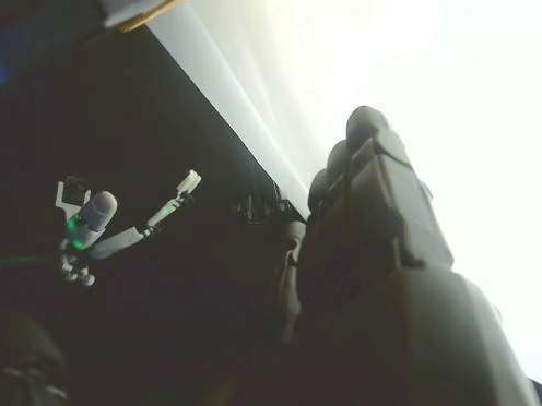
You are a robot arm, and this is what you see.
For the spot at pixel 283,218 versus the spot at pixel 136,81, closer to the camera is the spot at pixel 136,81.
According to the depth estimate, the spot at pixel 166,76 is 0.533 m from the camera.
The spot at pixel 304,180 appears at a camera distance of 0.602 m.
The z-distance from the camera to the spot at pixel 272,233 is 0.606 m.
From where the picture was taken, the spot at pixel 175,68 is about 0.533 m away.
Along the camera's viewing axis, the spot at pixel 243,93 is 0.556 m out.
